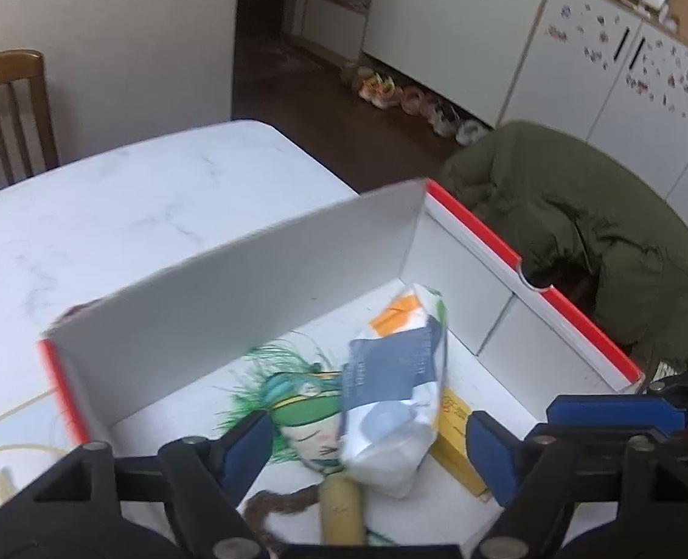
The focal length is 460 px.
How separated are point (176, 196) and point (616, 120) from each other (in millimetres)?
1674

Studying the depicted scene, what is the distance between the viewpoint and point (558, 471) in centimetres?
8.1

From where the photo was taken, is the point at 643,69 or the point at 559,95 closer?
the point at 643,69

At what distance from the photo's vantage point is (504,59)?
1749 mm

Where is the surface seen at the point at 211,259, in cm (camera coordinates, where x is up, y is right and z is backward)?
(1.2, -7.5, -25.0)

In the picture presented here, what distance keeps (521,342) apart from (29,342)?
1.272 feet

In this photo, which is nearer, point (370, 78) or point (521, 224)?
point (521, 224)

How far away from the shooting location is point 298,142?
1.96m

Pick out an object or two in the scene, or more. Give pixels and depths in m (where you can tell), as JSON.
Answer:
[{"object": "yellow carton", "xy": [455, 435]}, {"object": "brown braid", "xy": [273, 508], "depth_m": 0.252}, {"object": "white marble table", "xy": [78, 216], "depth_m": 0.408}, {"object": "open white cardboard box", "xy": [291, 246], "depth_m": 0.288}, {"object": "green jacket", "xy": [595, 240], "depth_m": 0.623}, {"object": "green-haired doll", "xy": [309, 416], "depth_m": 0.253}]

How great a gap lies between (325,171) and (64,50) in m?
0.88

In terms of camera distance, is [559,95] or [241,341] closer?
[241,341]

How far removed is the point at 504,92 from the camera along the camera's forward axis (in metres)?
1.82

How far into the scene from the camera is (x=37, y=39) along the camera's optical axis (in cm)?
78.2

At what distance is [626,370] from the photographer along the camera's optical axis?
240 mm

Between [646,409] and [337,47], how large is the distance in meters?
2.87

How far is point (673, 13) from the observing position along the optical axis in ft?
4.17

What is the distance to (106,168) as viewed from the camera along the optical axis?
464 millimetres

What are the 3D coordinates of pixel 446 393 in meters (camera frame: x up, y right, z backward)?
(-0.077, 0.070, -0.296)
